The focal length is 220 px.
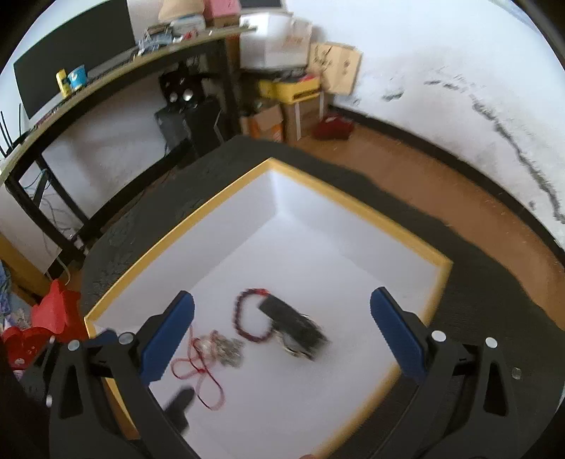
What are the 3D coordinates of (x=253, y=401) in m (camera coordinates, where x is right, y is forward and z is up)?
(-0.035, 0.188, -0.192)

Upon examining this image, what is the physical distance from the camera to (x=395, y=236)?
0.630ft

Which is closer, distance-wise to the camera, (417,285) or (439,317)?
(417,285)

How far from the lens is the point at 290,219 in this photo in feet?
1.06

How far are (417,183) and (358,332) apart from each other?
1081mm

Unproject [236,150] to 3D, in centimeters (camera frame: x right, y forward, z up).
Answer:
(-11.0, 47.2, 18.9)

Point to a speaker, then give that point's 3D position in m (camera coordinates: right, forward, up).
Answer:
[183,91], at (-0.445, 0.740, 0.622)

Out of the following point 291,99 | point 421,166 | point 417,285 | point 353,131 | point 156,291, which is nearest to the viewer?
point 417,285

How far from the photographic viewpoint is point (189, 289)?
0.886 ft

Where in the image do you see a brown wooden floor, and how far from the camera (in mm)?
[406, 187], 991 mm

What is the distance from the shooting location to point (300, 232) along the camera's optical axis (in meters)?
0.32

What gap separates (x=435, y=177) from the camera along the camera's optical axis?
1029mm

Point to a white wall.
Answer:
(441, 63)

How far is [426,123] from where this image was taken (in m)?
1.01

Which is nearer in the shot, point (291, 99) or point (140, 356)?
point (140, 356)

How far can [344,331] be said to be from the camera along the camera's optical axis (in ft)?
0.76

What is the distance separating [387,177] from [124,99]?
4.849 ft

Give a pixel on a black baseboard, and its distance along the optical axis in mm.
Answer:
(423, 141), 1102 mm

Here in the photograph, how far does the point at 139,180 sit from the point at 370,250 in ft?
4.39

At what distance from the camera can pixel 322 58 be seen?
1026 millimetres

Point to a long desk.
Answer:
[116, 81]

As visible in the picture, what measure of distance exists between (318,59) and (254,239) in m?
1.36
